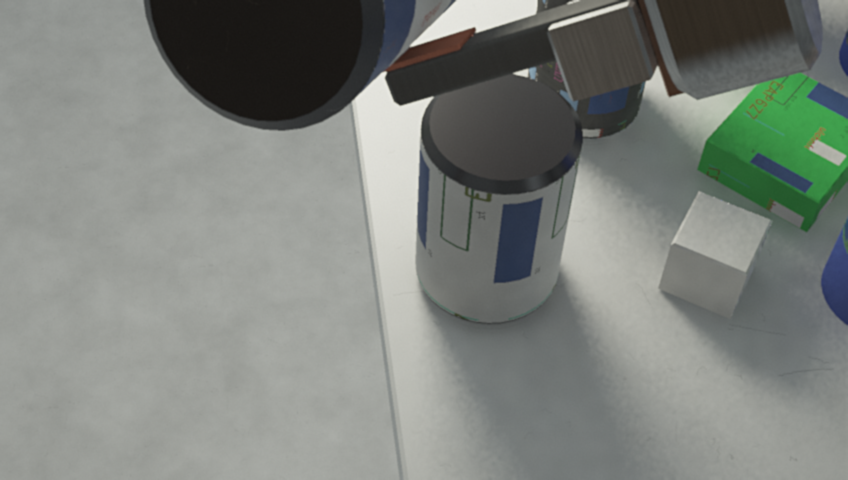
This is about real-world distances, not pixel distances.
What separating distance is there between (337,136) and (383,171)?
3.121 feet

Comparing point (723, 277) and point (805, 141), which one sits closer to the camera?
point (723, 277)

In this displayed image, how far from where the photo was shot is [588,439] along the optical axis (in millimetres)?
610

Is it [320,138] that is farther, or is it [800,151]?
[320,138]

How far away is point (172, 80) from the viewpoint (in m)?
1.702

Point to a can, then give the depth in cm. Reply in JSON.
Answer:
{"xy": [495, 197], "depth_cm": 56.5}

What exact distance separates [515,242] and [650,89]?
204 mm

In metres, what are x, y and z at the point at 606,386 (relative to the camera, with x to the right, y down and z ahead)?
(0.089, 0.071, 0.628)

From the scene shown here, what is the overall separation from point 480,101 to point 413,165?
12.7 centimetres

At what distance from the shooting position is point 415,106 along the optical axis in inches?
29.06

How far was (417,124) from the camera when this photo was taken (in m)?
0.730

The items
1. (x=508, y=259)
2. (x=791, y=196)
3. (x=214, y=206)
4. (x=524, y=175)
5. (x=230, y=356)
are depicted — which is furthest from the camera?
(x=214, y=206)

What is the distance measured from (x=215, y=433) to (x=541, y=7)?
832 millimetres

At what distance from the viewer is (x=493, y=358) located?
63.6 centimetres

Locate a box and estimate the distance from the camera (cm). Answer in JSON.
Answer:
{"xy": [783, 148], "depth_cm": 69.1}

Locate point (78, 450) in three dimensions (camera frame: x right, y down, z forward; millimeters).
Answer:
(-366, 223, 1367)

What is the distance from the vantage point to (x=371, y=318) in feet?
4.858

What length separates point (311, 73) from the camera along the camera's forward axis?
32.6cm

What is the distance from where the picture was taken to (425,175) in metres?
0.588
